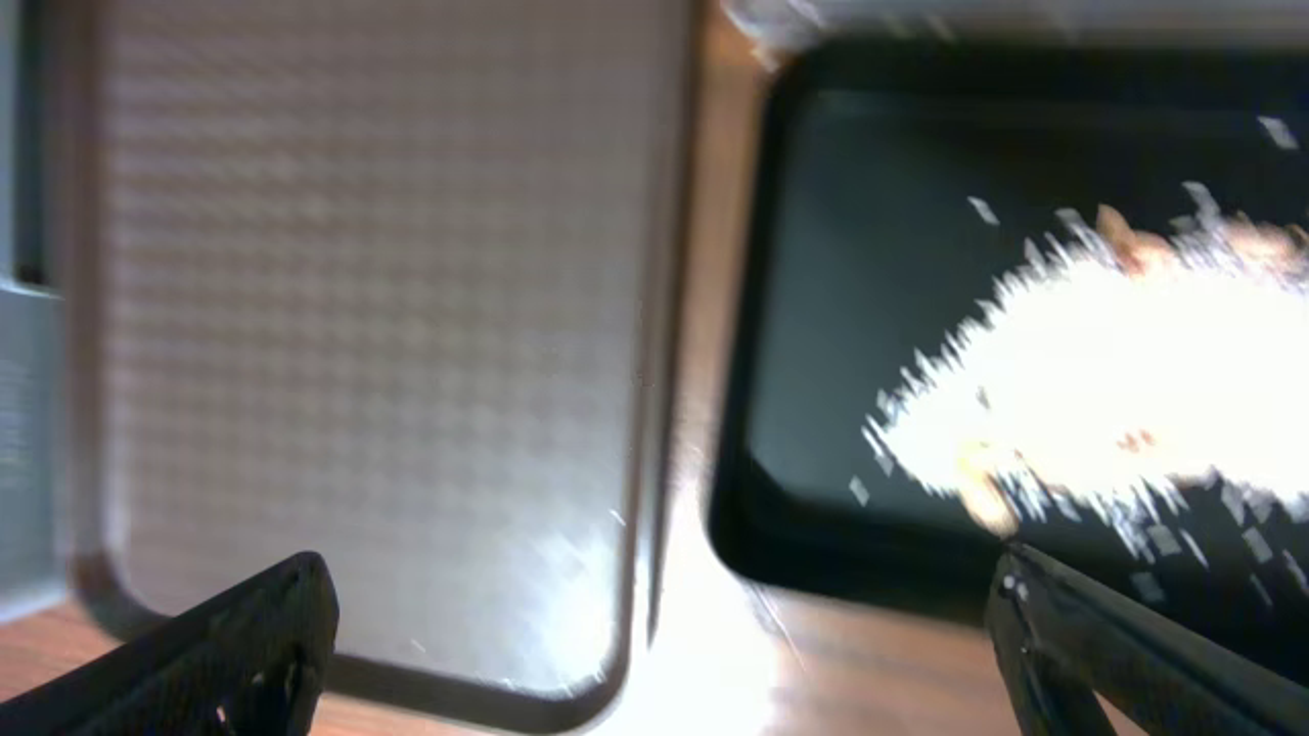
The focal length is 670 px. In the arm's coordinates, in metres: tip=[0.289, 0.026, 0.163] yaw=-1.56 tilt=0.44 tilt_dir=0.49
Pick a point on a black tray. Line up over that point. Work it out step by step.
Black tray: at (911, 125)
Where the gripper would land: (741, 434)
Gap right in the image ~ 0.060 m
Gap up in the image ~ 0.116 m
Image right, in the arm's axes = (cos(yaw), sin(yaw)) = (cos(-1.56), sin(-1.56)) = (0.011, -1.000)
Image up, in the arm's axes = (-sin(yaw), cos(yaw)) = (1.000, 0.011)
Move = gap right * image right + gap up * image up = 0.060 * (0.011, -1.000) + 0.116 * (1.000, 0.011) = (0.117, -0.059) m
Target = tip + move = (0.289, 0.026) + (0.117, -0.059) = (0.406, -0.033) m
Distance to move = sqrt(0.117**2 + (-0.059)**2) = 0.131 m
Lined up before the move (within 0.02 m)? 0.131 >= 0.02, so no
